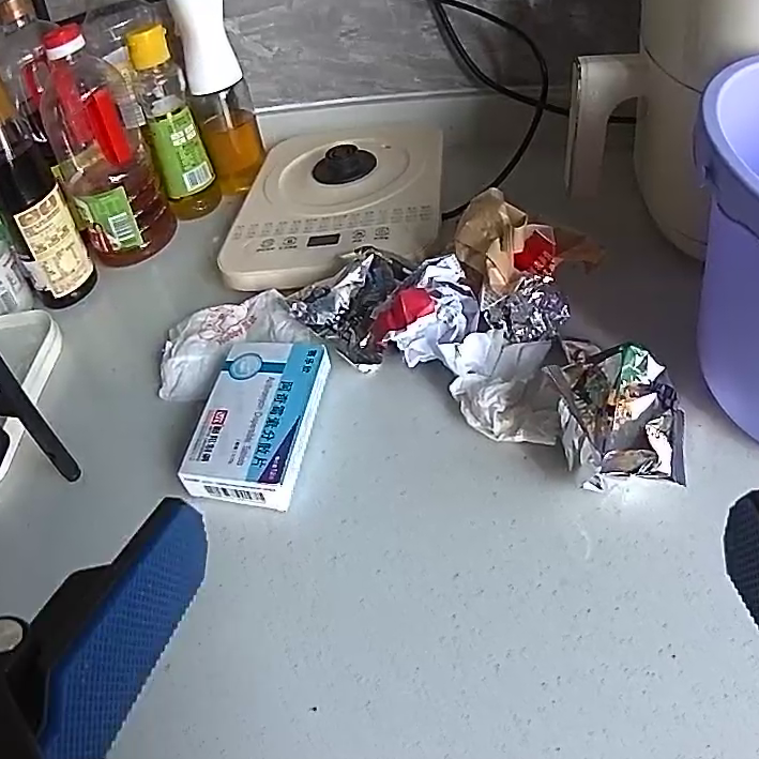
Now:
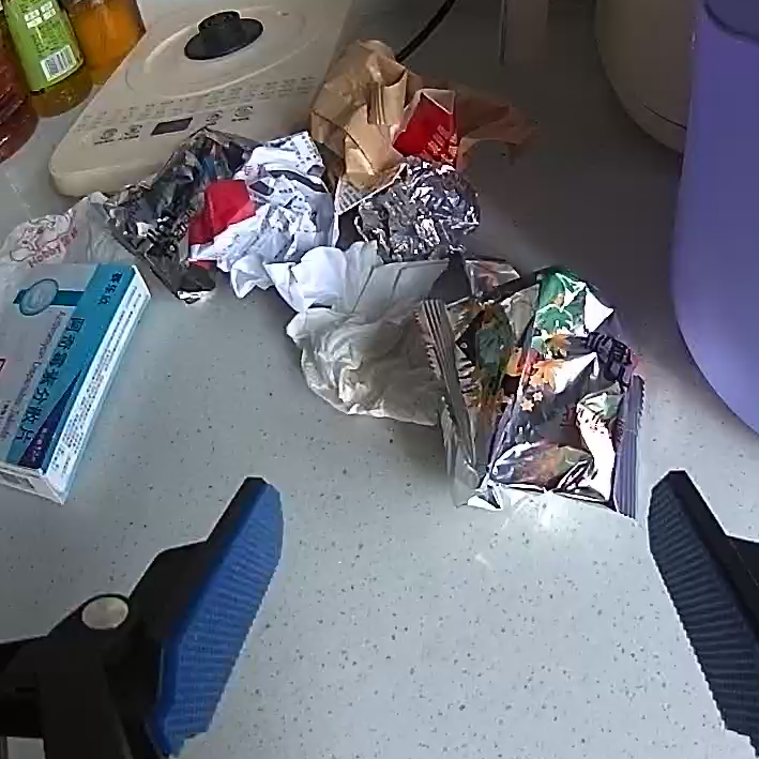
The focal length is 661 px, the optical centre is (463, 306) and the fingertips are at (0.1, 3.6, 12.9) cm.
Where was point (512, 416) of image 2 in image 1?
[611, 433]
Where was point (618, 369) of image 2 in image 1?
[669, 402]
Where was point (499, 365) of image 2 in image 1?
[602, 401]
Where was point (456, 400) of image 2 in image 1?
[580, 426]
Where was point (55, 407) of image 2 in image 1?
[282, 442]
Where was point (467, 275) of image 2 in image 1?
[563, 350]
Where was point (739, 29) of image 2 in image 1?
[735, 219]
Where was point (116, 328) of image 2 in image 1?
[317, 388]
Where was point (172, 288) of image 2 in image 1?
[352, 361]
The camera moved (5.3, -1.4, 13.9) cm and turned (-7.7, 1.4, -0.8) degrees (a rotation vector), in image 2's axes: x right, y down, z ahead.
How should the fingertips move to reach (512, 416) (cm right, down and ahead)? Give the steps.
In image 1: (611, 433)
Lens distortion: too large to triangulate
Depth by eye ~ 19.9 cm
Right of the camera = (x - centre x) * depth / focal length = (512 - 463) * 19.9 / 661 = 1.5 cm
Down from the camera = (y - centre y) * depth / focal length = (416 - 306) * 19.9 / 661 = 3.3 cm
Offset = (right, down, depth) - fingertips = (1.5, 3.3, 19.9) - (0.1, 3.6, 12.9) = (1.4, -0.3, 7.0) cm
Would the fingertips close on that exact spot? no
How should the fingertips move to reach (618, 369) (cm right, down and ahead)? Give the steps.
In image 1: (669, 402)
Lens distortion: too large to triangulate
Depth by eye ~ 22.0 cm
Right of the camera ~ 5.3 cm
Down from the camera ~ 2.2 cm
Offset = (right, down, depth) - fingertips = (5.3, 2.2, 22.0) - (0.1, 3.6, 12.9) = (5.2, -1.4, 9.1) cm
Would the fingertips close on that exact spot? no
